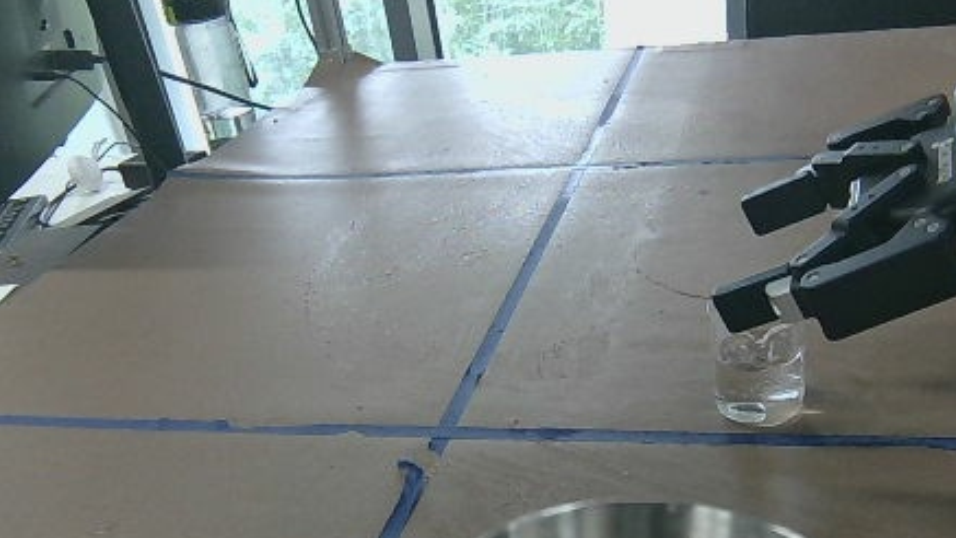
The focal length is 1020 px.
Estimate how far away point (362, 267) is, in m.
0.750
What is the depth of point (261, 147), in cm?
103.3
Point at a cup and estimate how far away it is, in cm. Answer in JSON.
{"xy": [760, 366], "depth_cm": 50.2}
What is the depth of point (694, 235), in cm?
73.1
